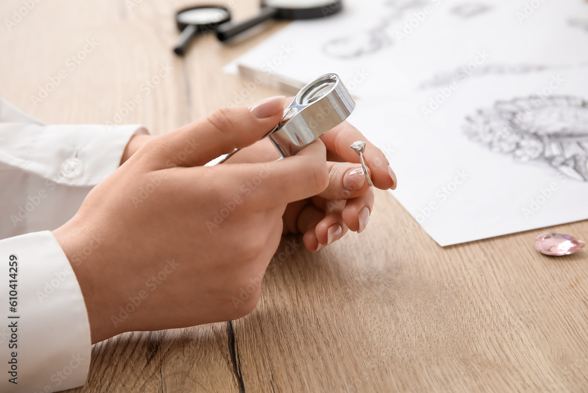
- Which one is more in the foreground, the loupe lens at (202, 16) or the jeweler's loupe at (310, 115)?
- the jeweler's loupe
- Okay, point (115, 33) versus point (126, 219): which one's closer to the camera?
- point (126, 219)
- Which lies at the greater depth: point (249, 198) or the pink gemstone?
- the pink gemstone
